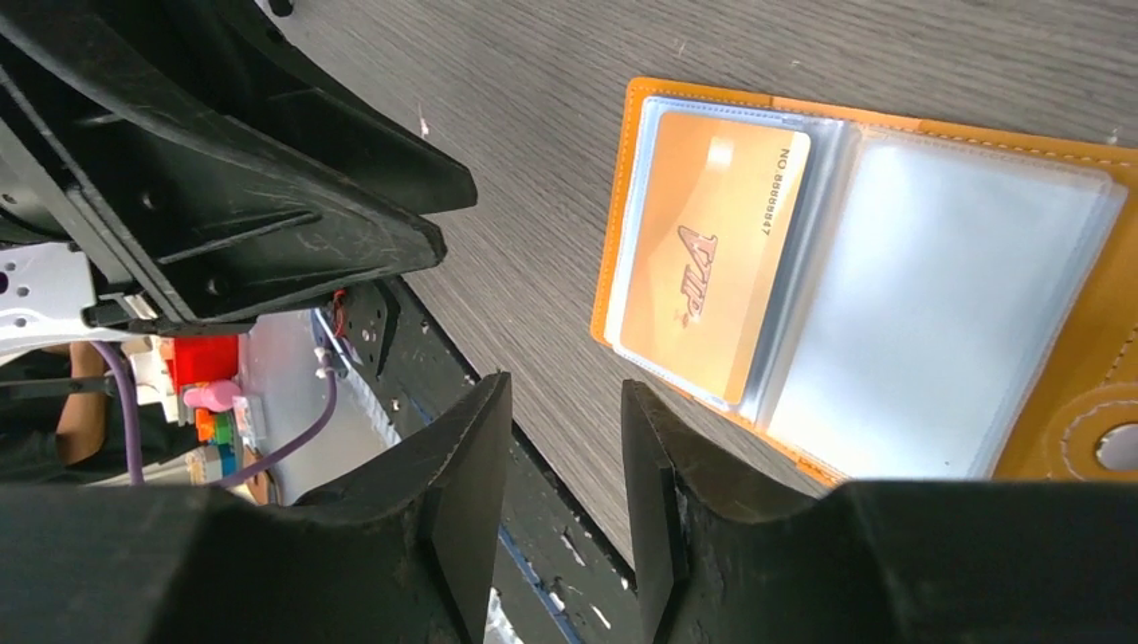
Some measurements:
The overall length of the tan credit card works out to 86 millimetres.
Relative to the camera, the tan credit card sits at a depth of 179 millimetres.
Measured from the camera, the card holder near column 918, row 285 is 141 millimetres away.
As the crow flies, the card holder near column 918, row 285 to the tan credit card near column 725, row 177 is 64 millimetres.
